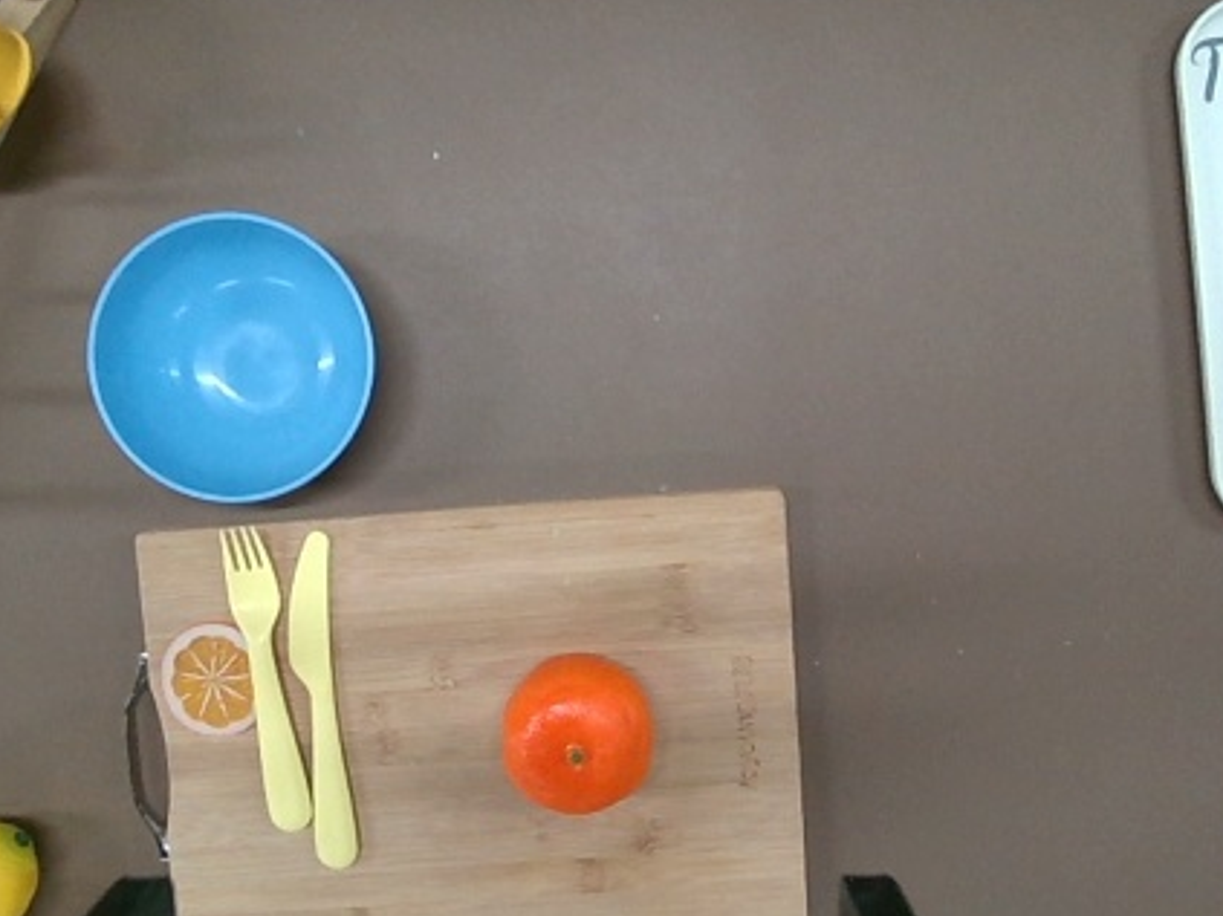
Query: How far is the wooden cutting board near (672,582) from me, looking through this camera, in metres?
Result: 0.564 metres
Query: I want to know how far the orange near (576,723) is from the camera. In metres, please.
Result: 0.513 metres
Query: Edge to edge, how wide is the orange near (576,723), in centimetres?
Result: 7.0 centimetres
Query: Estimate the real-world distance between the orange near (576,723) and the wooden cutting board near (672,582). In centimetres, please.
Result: 9.2 centimetres
